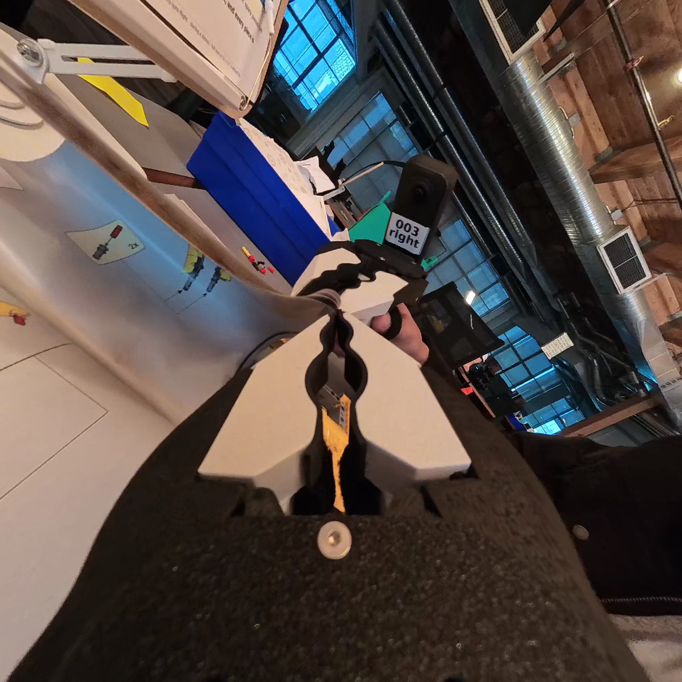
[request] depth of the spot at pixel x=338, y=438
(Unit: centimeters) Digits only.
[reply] 20.1
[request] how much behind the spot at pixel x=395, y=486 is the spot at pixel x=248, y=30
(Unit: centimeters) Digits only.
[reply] 19.1
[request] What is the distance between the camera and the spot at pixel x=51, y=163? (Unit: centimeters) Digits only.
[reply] 20.2
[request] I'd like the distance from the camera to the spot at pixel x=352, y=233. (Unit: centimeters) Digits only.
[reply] 138.8
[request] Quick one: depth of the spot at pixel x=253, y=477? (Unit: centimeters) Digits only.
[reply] 6.3
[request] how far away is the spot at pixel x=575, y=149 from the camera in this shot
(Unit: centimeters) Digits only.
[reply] 288.3
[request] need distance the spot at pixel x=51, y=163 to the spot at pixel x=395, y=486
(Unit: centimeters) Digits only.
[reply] 30.1
